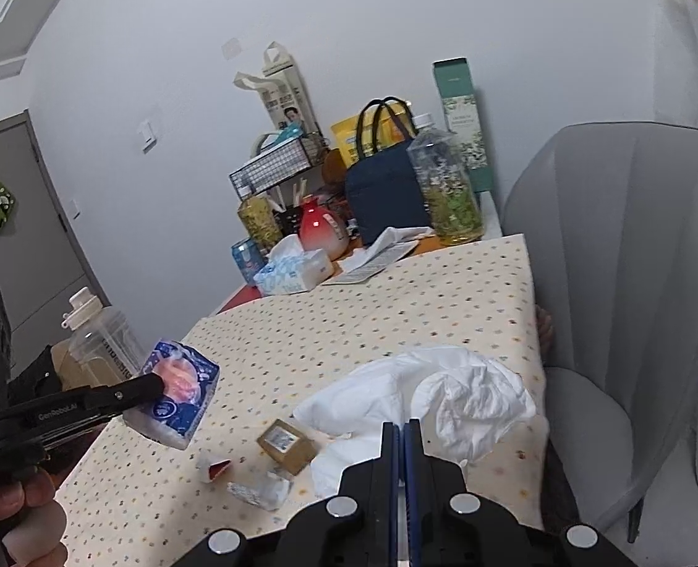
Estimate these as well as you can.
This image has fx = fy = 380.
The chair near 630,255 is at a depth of 46 cm.
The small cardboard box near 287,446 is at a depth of 30 cm.
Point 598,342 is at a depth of 56 cm.
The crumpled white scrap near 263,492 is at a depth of 30 cm.
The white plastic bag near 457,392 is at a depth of 14 cm.
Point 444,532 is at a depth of 7 cm.
